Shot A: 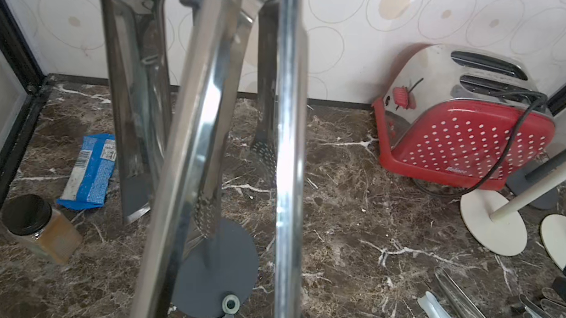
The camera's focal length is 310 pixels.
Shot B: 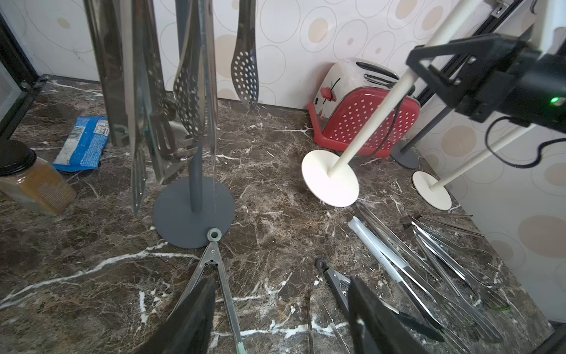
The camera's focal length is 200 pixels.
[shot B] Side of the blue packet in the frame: left.
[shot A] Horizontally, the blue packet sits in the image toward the left.
